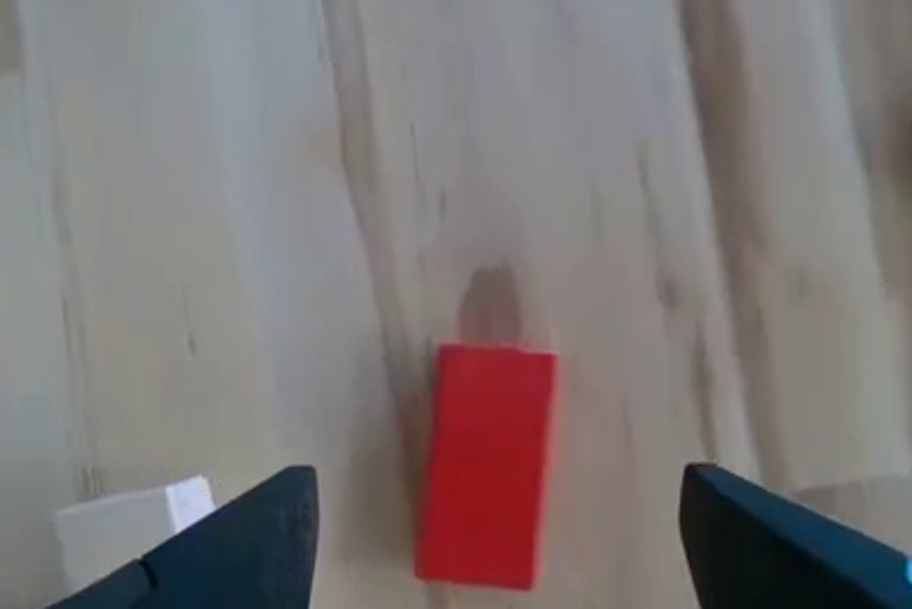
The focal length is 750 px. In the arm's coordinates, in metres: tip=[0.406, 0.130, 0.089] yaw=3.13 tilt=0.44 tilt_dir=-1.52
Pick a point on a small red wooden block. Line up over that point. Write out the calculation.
Small red wooden block: pixel (485, 463)
Where the gripper would land: (488, 465)
Error right in the image ≈ -0.001 m
Error up in the image ≈ 0.001 m
Image right, in the arm's axes = (cos(yaw), sin(yaw)) = (cos(3.13), sin(3.13)) = (-1.000, 0.012)
Image up, in the arm's axes = (-sin(yaw), cos(yaw)) = (-0.012, -1.000)
Move = error right × image right + error up × image up = -0.001 × (-1.000, 0.012) + 0.001 × (-0.012, -1.000) = (0.001, -0.001) m
Goal = tip + move = (0.406, 0.130) + (0.001, -0.001) = (0.407, 0.129) m
Length of the move = √(0.001² + (-0.001)²) = 0.001 m
Lined up before moving (within 0.02 m)? 0.001 < 0.02, so yes
